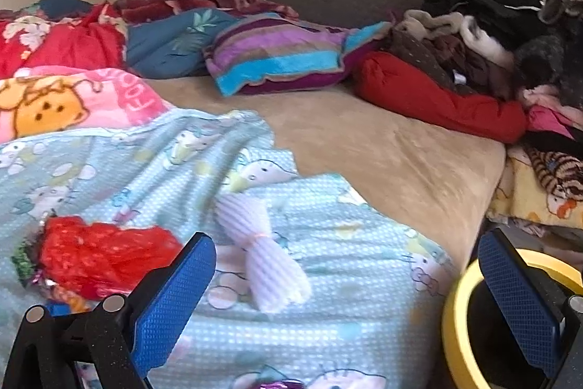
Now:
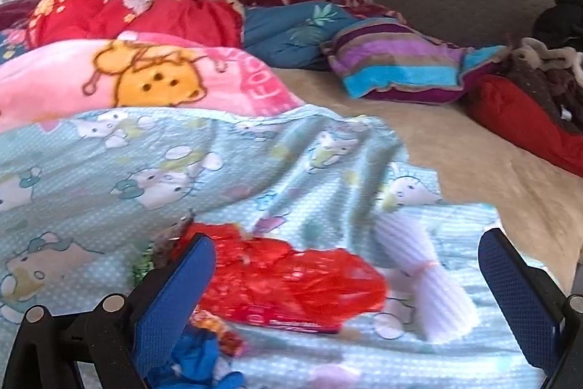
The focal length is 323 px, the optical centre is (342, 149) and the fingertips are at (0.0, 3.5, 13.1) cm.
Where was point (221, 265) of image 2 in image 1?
[62, 246]
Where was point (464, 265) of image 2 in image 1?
[306, 236]
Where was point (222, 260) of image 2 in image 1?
[64, 242]
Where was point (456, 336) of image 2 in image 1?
[287, 304]
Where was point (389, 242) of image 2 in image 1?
[224, 221]
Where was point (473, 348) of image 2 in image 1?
[315, 316]
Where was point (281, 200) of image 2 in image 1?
[139, 196]
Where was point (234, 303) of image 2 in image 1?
[73, 276]
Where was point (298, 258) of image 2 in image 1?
[119, 236]
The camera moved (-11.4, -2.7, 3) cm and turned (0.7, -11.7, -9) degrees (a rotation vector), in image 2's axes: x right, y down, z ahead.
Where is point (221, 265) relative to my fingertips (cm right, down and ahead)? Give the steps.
Same point in image 1: (62, 246)
Lens distortion: too large to triangulate
Estimated depth ≈ 18.6 cm
Right of the camera ≈ -7.7 cm
Down from the camera ≈ 7.4 cm
Offset = (right, down, depth) − fingertips = (-7.7, 7.4, 18.6) − (0.0, 3.5, 13.1) = (-7.7, 3.9, 5.5) cm
Between the fingers? no
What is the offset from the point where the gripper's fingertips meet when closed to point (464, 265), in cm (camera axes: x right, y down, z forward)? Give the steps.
Same point in image 1: (306, 236)
Lens distortion: too large to triangulate
Estimated depth ≈ 31.3 cm
Right of the camera ≈ 13.1 cm
Down from the camera ≈ 12.4 cm
Offset = (right, down, depth) − fingertips = (13.1, 12.4, 31.3) − (0.0, 3.5, 13.1) = (13.1, 8.9, 18.2) cm
Between the fingers? no
